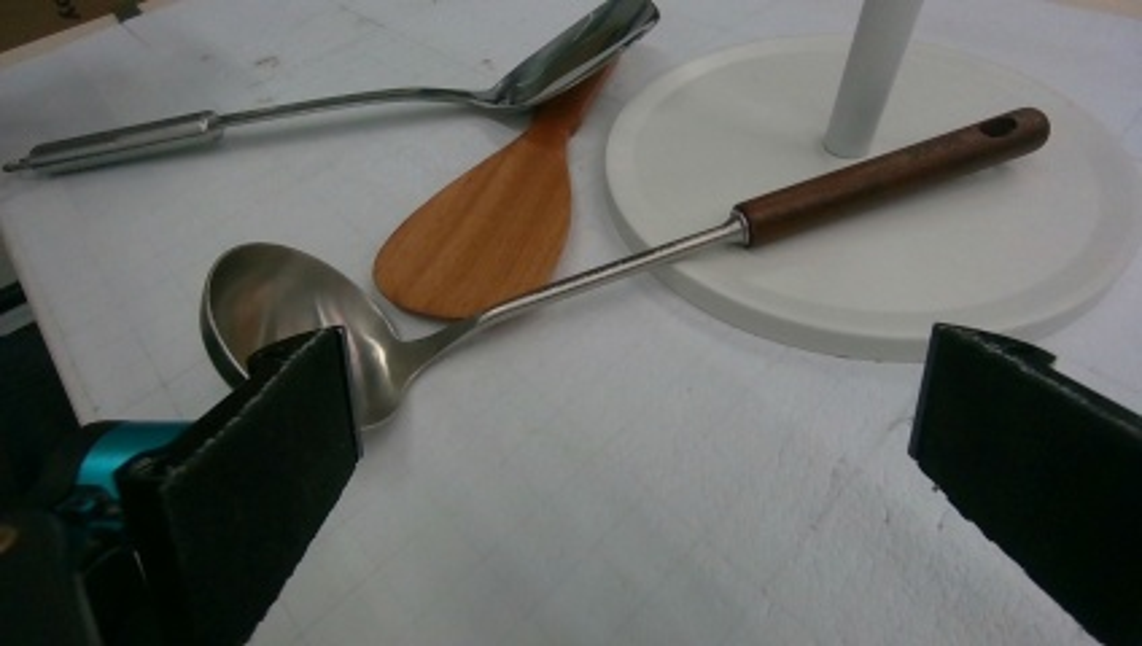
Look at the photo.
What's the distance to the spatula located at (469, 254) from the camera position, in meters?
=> It's roughly 0.236 meters from the lens.
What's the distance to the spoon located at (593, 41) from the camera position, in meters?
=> It's roughly 0.286 meters from the lens.
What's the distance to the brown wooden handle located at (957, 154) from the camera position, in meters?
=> It's roughly 0.214 meters from the lens.
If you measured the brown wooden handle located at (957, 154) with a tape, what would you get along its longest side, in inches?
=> Roughly 4.8 inches.
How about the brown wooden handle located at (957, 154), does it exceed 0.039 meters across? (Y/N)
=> N
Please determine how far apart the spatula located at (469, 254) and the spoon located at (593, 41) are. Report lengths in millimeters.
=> 132 millimeters
